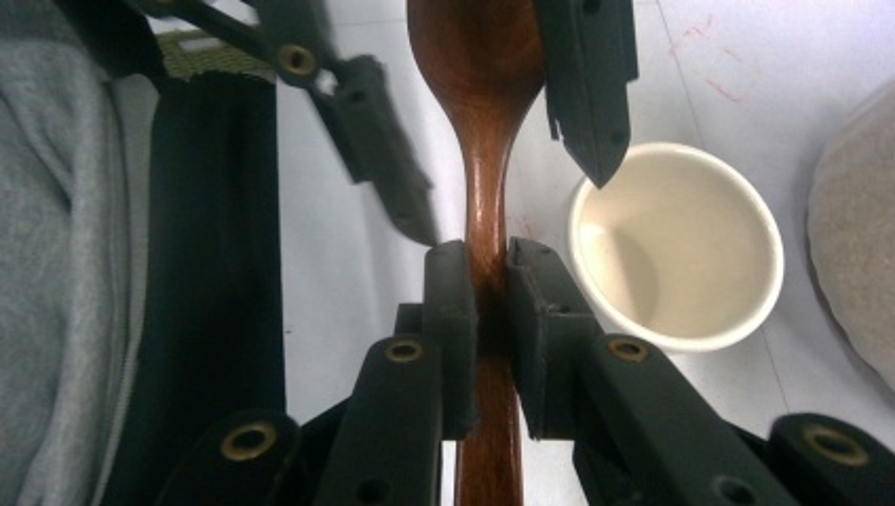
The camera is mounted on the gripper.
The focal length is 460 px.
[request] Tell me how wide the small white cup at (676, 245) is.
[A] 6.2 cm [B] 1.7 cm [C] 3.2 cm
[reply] [A] 6.2 cm
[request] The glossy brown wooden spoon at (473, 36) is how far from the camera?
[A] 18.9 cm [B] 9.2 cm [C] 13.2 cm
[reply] [B] 9.2 cm
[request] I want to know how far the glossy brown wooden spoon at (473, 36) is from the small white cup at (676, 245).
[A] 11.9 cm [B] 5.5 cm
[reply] [A] 11.9 cm
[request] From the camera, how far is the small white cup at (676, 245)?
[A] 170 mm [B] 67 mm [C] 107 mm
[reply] [A] 170 mm
